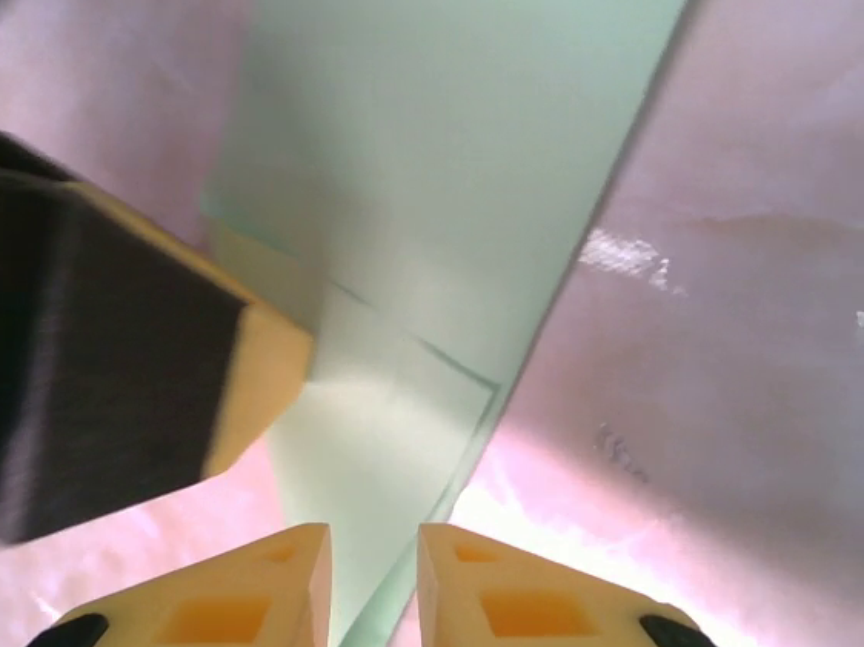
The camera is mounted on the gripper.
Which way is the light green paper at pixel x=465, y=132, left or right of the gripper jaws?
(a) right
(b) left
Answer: (a) right
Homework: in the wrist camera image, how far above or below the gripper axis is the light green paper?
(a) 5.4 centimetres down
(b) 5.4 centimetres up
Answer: (b) 5.4 centimetres up
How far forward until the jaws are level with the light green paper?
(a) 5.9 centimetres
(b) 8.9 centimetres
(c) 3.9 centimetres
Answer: (a) 5.9 centimetres
